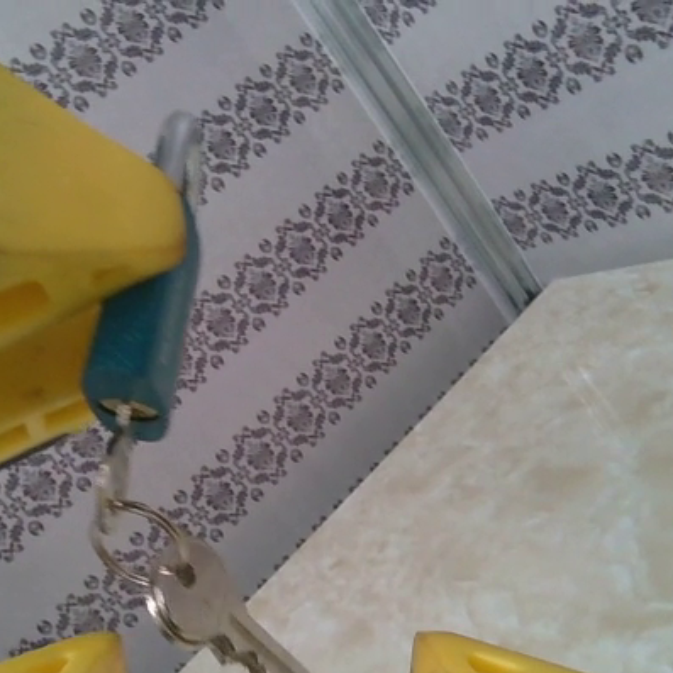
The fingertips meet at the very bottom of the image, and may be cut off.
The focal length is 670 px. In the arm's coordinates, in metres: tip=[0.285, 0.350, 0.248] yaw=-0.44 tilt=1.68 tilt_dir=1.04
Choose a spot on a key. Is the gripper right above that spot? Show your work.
Key: at (202, 597)
Where the gripper would land: (269, 665)
Offset right in the picture ≈ -0.010 m
Offset up in the picture ≈ 0.019 m
Picture right, in the arm's axes = (cos(yaw), sin(yaw)) = (cos(-0.44), sin(-0.44)) = (0.905, -0.426)
Picture up, in the arm's axes = (-sin(yaw), cos(yaw)) = (0.426, 0.905)
Move = offset right × picture right + offset up × picture up = -0.010 × (0.905, -0.426) + 0.019 × (0.426, 0.905) = (-0.001, 0.021) m
Goal = tip + move = (0.285, 0.350) + (-0.001, 0.021) = (0.284, 0.371) m
Length of the move = √((-0.001)² + 0.021²) = 0.021 m
Lined up (within 0.02 m)? 0.021 ≥ 0.02, so no
